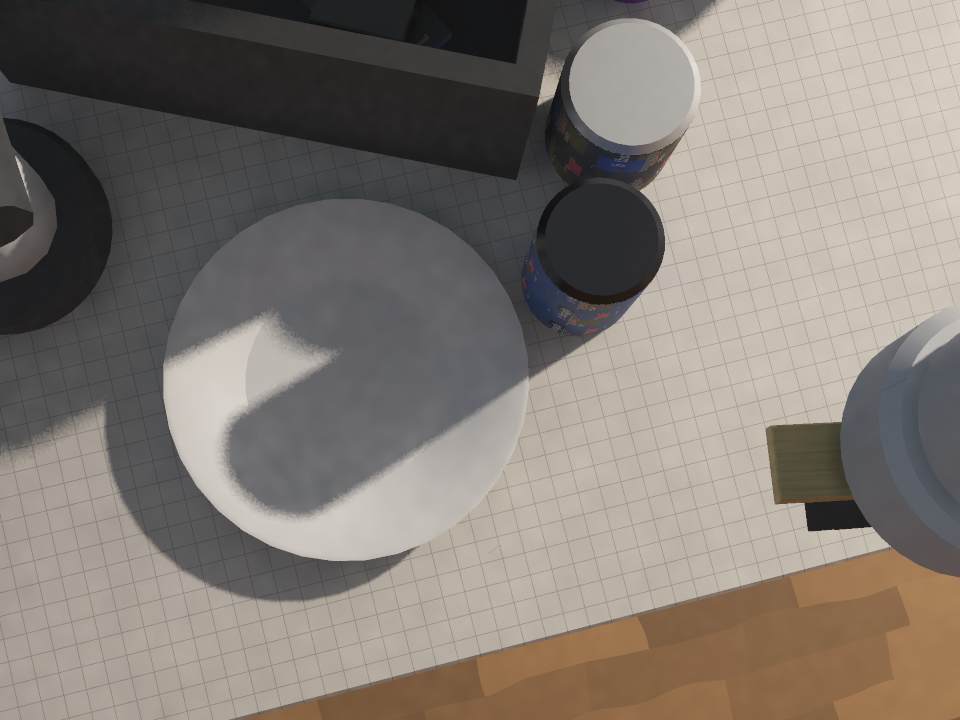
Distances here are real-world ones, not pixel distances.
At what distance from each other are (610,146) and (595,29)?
6.3 centimetres

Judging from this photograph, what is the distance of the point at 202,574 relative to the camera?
92.1 cm

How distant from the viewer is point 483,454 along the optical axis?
920 millimetres

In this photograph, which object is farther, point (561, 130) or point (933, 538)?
point (561, 130)

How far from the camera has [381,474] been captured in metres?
0.929

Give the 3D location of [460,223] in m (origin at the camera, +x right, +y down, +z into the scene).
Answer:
(-0.011, -0.080, 0.953)

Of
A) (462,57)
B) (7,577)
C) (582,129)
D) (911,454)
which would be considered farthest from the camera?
(7,577)

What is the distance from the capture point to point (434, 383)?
93.6cm

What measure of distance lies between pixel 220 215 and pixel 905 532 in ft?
1.883

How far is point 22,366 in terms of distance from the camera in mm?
932

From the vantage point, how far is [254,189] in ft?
3.118

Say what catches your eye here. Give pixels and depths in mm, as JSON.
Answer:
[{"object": "can", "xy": [592, 256], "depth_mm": 830}]

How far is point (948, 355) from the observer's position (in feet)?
1.429

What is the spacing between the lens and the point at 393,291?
0.942 metres

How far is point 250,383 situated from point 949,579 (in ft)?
3.252

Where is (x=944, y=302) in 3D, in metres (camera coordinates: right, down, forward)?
(0.272, -0.034, 0.960)

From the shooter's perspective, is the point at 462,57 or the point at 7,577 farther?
the point at 7,577

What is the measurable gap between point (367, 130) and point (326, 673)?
30.4 cm
